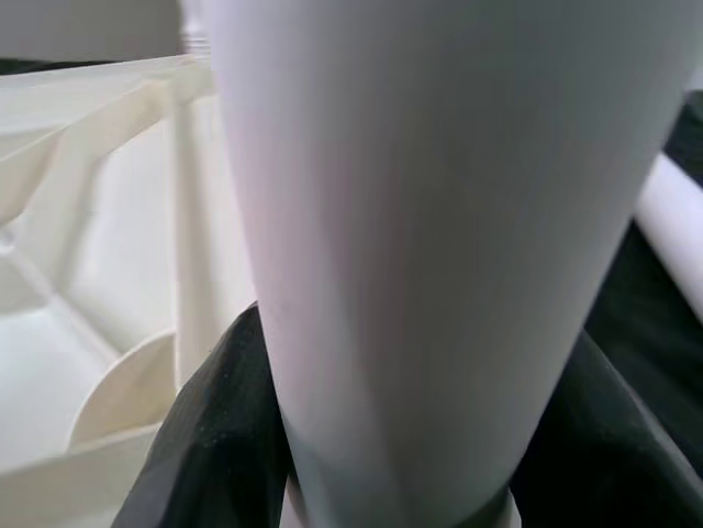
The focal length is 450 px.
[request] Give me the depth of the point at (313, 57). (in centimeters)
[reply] 4.4
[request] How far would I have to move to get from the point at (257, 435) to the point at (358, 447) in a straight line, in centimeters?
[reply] 1.3
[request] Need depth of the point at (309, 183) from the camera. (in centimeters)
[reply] 5.0
